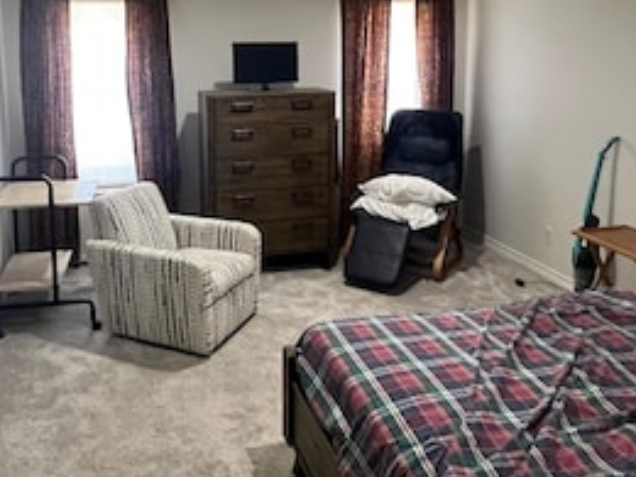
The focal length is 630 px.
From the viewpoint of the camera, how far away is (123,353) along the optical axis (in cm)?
353

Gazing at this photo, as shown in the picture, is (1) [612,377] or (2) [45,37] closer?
(1) [612,377]

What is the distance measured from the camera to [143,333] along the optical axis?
11.8 ft

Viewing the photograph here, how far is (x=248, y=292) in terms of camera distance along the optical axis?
3889 millimetres

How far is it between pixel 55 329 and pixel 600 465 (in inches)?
118

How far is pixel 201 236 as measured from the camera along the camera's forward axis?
4.06 meters

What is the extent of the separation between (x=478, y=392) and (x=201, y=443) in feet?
4.30

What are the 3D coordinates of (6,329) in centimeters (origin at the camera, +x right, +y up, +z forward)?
(-186, -51, 372)

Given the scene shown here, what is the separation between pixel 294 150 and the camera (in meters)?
4.64

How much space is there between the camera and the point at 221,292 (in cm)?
354

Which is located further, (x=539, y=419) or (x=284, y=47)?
(x=284, y=47)

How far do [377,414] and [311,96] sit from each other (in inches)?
119

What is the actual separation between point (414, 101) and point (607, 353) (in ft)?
11.0

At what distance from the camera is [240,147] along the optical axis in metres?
4.49

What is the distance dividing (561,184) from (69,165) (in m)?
3.50

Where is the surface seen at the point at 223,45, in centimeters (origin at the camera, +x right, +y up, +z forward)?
(-76, 154, 473)

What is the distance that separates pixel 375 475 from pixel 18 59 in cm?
382

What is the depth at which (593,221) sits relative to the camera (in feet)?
13.5

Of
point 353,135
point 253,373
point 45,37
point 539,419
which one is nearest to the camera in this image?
point 539,419

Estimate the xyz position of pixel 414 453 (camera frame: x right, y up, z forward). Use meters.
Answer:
(0.23, -0.53, 1.82)

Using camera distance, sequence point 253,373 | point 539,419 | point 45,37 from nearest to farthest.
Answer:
point 539,419 → point 253,373 → point 45,37

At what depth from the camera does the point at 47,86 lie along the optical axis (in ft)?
14.2

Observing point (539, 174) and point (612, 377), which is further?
point (539, 174)
